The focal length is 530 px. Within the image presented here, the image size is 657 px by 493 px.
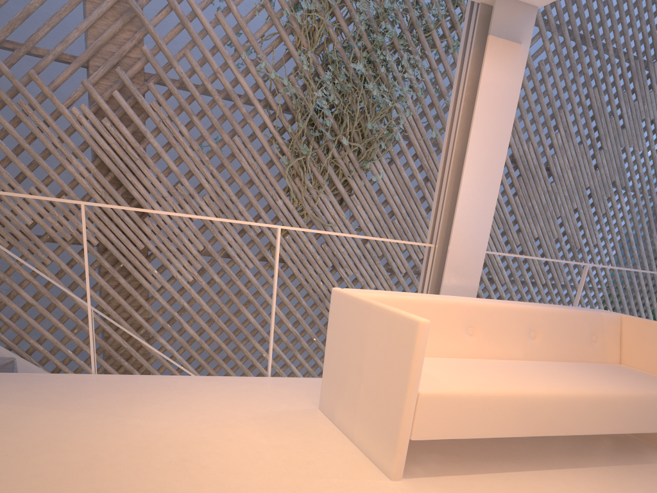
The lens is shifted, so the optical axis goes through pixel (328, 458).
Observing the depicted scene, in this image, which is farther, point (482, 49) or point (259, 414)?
point (482, 49)

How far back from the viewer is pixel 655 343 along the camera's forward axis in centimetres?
159

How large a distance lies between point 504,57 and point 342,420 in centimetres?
123

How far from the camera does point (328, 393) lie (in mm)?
1490

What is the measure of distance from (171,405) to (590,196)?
402 cm

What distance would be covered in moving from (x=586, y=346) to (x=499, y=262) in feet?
8.19

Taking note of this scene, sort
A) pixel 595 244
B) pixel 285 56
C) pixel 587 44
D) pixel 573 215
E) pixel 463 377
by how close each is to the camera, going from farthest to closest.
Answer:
pixel 595 244 → pixel 573 215 → pixel 587 44 → pixel 285 56 → pixel 463 377

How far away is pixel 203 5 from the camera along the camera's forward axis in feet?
8.29

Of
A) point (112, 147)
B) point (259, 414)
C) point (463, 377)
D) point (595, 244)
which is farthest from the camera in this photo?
point (595, 244)

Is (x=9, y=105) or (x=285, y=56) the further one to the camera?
(x=285, y=56)

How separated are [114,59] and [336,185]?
125cm

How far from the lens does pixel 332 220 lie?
317 cm

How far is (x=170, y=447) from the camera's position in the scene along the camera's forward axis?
119 centimetres

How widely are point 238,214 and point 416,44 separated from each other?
1444 millimetres

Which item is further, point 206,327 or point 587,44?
point 587,44

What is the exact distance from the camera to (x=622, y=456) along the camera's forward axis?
4.86 feet

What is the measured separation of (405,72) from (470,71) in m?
1.76

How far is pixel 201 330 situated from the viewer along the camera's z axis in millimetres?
3139

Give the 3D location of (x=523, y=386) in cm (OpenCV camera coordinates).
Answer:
(45, -17, 122)

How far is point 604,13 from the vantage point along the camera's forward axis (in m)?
3.42

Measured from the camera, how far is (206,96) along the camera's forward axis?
3.86 meters

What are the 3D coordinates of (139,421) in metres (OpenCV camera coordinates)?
(-0.47, -0.09, 1.32)

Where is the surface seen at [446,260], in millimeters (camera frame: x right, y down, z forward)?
(402, -676, 1804)
